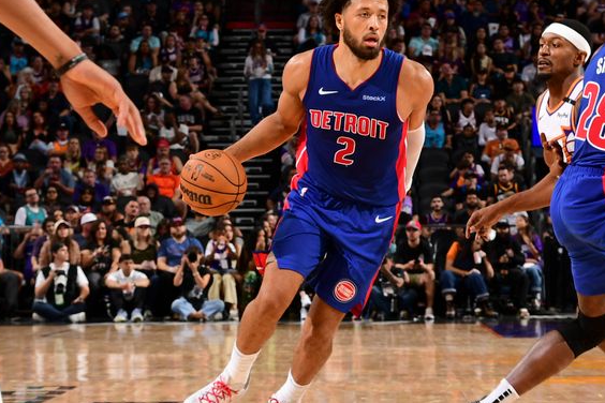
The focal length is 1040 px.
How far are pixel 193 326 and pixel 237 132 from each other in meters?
5.82

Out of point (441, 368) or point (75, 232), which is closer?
point (441, 368)

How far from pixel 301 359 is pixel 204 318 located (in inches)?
312

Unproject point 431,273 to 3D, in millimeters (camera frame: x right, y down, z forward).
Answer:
(1550, 869, 12406)

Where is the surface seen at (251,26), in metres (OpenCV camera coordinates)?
(-0.98, -3.37, 19.96)

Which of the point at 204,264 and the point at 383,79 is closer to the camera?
the point at 383,79

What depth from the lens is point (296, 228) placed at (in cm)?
464

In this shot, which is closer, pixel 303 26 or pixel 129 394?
pixel 129 394

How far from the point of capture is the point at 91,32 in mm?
17579

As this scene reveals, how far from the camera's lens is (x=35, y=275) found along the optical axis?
12.9m

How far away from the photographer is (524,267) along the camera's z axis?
12.6 m

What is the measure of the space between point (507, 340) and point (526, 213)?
3723mm

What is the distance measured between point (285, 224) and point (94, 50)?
13161mm

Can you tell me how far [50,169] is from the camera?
14.4m

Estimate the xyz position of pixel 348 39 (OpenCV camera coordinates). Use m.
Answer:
(0.21, -0.76, 4.83)

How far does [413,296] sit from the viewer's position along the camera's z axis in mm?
12432

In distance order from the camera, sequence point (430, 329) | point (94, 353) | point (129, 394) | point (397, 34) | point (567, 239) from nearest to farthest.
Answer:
point (567, 239), point (129, 394), point (94, 353), point (430, 329), point (397, 34)

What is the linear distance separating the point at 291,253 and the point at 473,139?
10841mm

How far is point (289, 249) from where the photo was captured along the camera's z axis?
4578 millimetres

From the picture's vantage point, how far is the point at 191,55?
56.6ft

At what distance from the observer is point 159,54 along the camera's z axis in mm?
17158

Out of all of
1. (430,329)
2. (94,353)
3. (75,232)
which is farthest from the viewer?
(75,232)

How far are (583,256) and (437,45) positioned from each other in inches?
515
